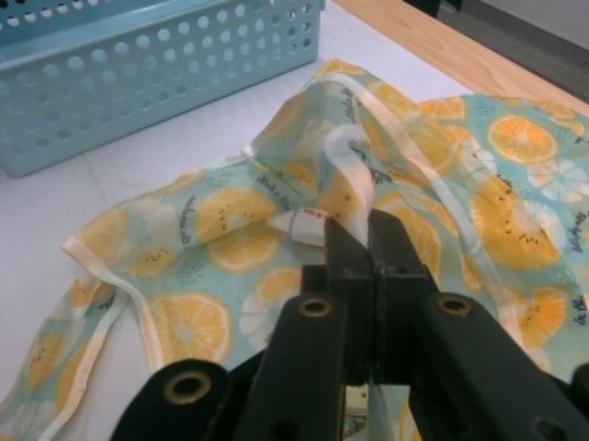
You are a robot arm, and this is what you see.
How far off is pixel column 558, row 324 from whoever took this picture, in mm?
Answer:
201 millimeters, roughly.
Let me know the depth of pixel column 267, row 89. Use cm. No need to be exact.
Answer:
35 centimeters, roughly.
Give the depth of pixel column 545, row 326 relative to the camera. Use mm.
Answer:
I'd estimate 202 millimeters.
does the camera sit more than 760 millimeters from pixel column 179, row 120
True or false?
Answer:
False
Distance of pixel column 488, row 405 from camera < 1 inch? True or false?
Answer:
False
